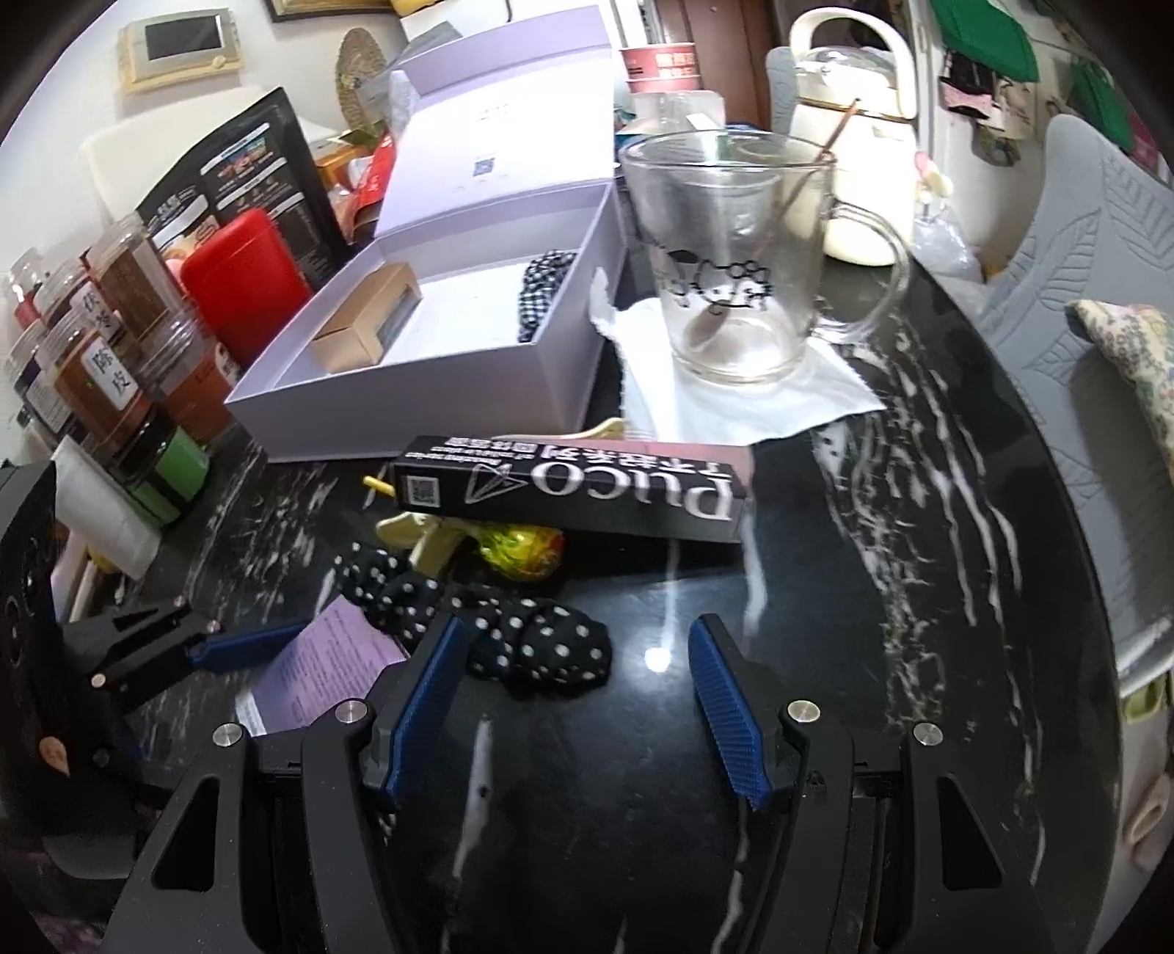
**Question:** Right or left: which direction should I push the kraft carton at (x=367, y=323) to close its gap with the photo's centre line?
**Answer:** right

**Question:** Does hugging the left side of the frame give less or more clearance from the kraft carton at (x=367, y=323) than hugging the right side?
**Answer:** less

